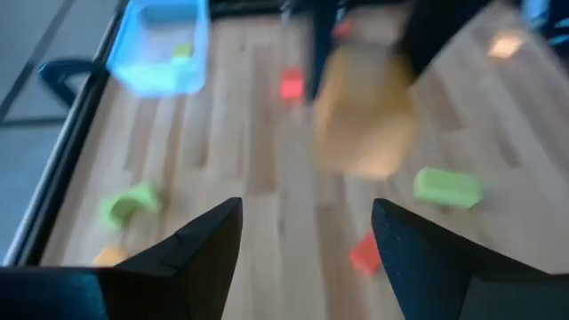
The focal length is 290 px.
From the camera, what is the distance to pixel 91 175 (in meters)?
0.38

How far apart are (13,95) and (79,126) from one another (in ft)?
6.32

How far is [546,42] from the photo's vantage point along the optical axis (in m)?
0.47

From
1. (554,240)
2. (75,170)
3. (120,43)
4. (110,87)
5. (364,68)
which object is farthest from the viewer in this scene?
(110,87)

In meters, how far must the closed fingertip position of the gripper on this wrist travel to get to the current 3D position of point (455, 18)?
0.10

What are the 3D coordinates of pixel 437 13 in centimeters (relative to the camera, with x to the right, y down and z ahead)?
(6.7, -6.6, 12.6)

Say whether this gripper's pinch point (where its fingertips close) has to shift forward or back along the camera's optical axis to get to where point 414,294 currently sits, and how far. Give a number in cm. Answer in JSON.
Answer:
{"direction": "back", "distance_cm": 3.0}

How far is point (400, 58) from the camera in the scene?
0.476 ft

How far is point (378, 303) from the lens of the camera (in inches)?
11.31

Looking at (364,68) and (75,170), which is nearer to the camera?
(364,68)

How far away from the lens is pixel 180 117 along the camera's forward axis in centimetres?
42.9

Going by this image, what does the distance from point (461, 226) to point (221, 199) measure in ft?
0.92

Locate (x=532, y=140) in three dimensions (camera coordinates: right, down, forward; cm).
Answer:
(32.5, -3.0, 37.6)

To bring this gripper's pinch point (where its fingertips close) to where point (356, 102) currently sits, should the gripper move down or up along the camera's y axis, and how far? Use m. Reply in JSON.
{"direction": "up", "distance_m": 0.042}

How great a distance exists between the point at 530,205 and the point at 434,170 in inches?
4.76

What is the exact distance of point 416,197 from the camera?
13.53 inches

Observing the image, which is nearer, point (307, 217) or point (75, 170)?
point (307, 217)

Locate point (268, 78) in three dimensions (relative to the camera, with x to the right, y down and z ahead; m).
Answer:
(-0.029, -0.135, 0.462)

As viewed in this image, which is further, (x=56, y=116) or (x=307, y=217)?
(x=56, y=116)

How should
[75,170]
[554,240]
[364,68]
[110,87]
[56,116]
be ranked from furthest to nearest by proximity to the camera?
[56,116]
[110,87]
[75,170]
[554,240]
[364,68]

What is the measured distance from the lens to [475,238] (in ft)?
1.03

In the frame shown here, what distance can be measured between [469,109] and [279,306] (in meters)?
0.37

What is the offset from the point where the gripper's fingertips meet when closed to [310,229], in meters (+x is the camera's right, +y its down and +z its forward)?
(0.018, 0.058, 0.221)

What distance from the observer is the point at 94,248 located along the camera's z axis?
0.33 meters

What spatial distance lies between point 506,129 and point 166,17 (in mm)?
578

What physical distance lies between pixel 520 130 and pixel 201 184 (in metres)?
0.43

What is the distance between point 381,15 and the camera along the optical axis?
533 millimetres
